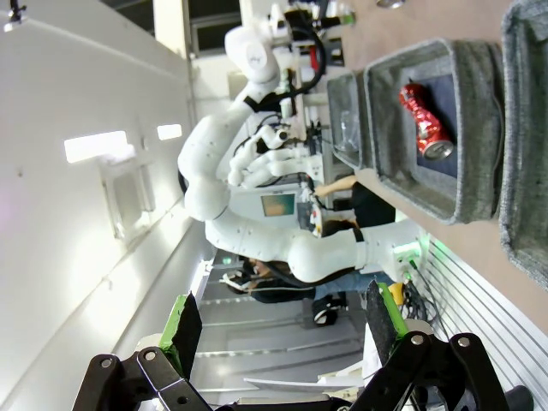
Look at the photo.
Operator: Nearer to camera: the point at 116,206, or the red can at 423,119?
Robot: red can at 423,119
Operator: The point at 163,86 further away than the point at 190,53? True or false?
Robot: false
Operator: In this image, is the point at 19,309 over 2.5 m away from the camera? True or false?
Robot: false
Operator: I'd like to know the distance between the point at 163,86 and the red can at 423,119. Answer in meters. Digits only.
Robot: 4.40
